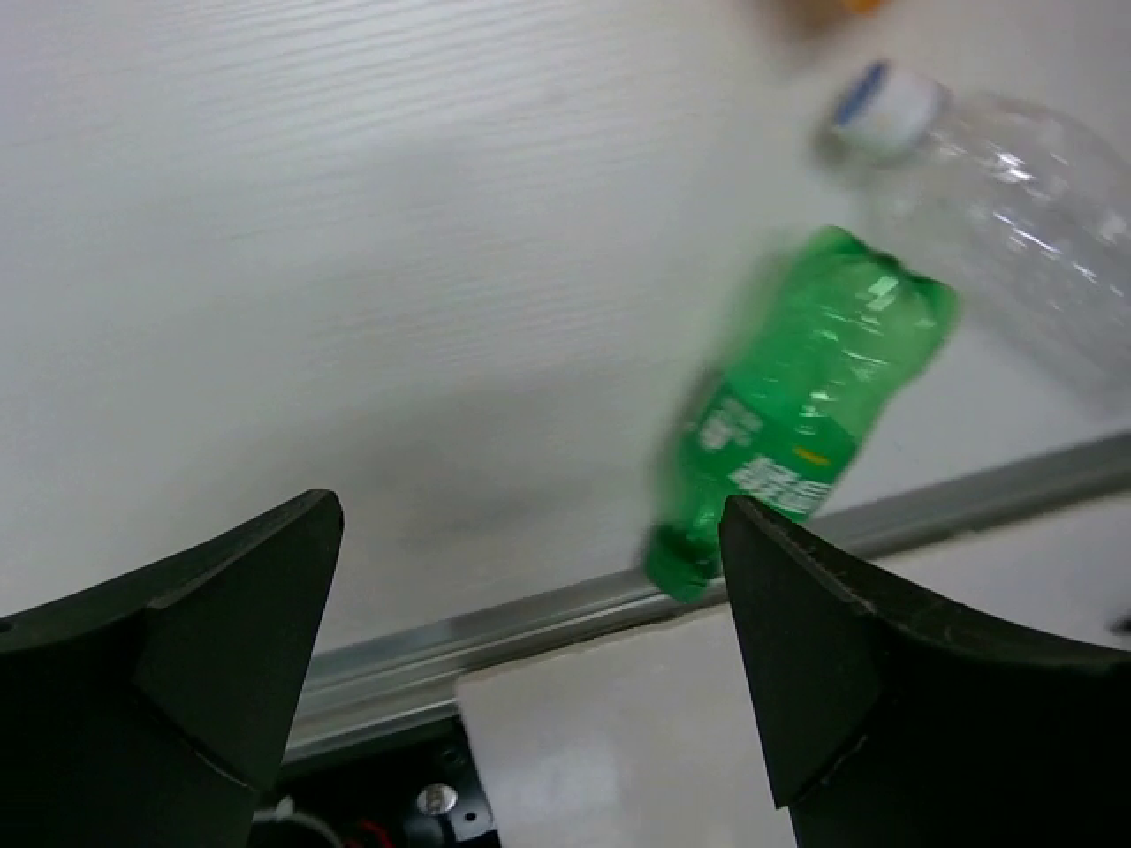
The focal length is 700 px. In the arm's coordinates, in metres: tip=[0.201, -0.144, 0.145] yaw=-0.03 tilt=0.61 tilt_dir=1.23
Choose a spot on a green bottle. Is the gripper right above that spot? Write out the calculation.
Green bottle: pixel (854, 322)
Going straight down, the gripper lands at: (470, 372)
Gap right in the image ≈ 0.124 m
Gap up in the image ≈ 0.026 m
Image right, in the arm's axes = (cos(yaw), sin(yaw)) = (cos(-0.03), sin(-0.03)) = (1.000, -0.030)
Image up, in the arm's axes = (-sin(yaw), cos(yaw)) = (0.030, 1.000)
Move = gap right × image right + gap up × image up = 0.124 × (1.000, -0.030) + 0.026 × (0.030, 1.000) = (0.125, 0.022) m
Goal = tip + move = (0.201, -0.144) + (0.125, 0.022) = (0.326, -0.122) m
Length of the move = √(0.125² + 0.022²) = 0.127 m
Lined up (within 0.02 m)? 0.127 ≥ 0.02, so no
